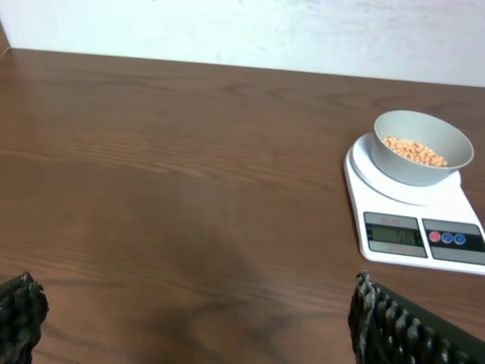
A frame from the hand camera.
Tell me the sideways distance I'd have to cover to line up with the display at (387, 234). Answer in metres. Digits only. Use signs: + is right.
+0.230

Tool tip moves 0.4 metres along its heading. Still short of the scale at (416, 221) afterwards?
No.

I need to center on the scale. Shift left or right?
right

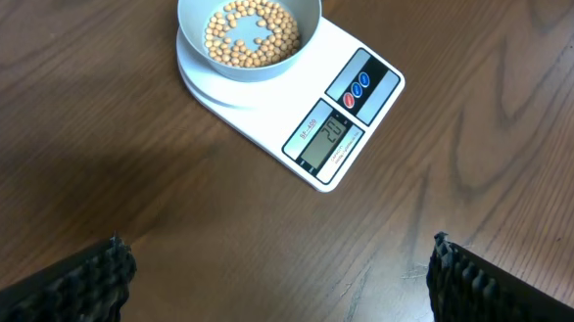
Tell me the sideways distance I'd have to cover to line up with the scale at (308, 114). Answer in metres. Digits only. Positive means right.
+0.024

Tool tip moves 0.1 metres along its heading. Still short of the small round blue button at (364, 79) afterwards?
Yes.

I need to center on the small round blue button at (364, 79). Shift left or right?
right

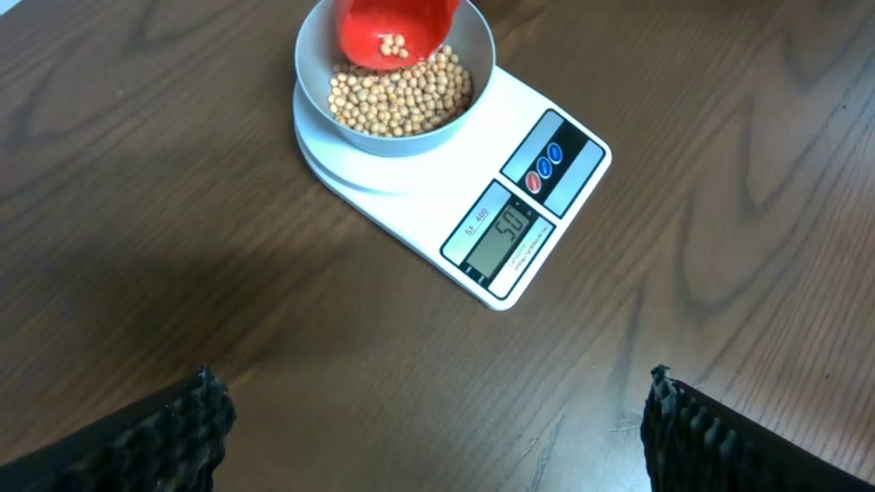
Tell me the sideways distance I'd have to cover to line up with the display at (502, 237). Answer in metres. Digits only. Positive means right.
+0.043

Tool tip moves 0.16 metres along its heading. Still short of the bowl at (317, 48) afterwards?
Yes.

I need to center on the bowl at (317, 48). Shift left or right?
left

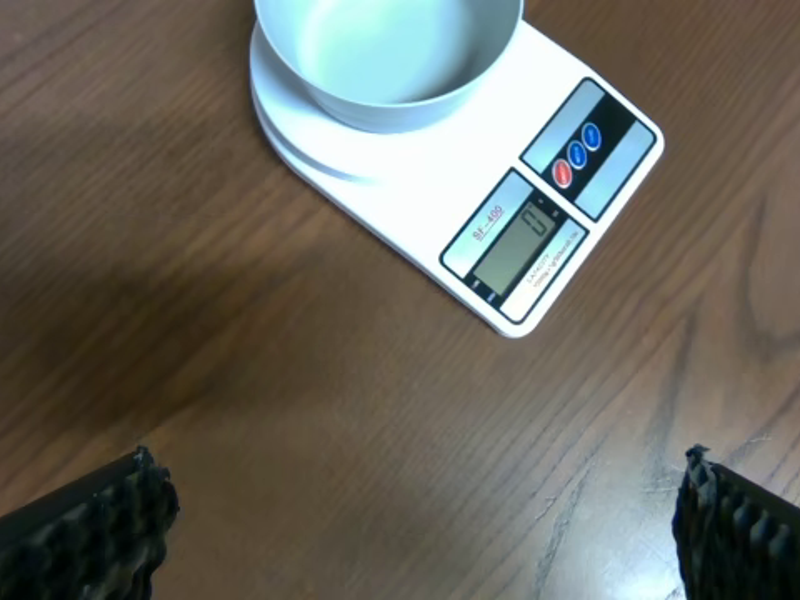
Tell me the sideways distance I'd have to cover to line up with the scale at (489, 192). Answer in metres. Digits only. Positive means right.
+0.033

Tool tip moves 0.1 metres along its heading. Still short of the small round blue button at (589, 134) afterwards?
Yes.

I need to center on the small round blue button at (589, 134). Shift left or right?
right

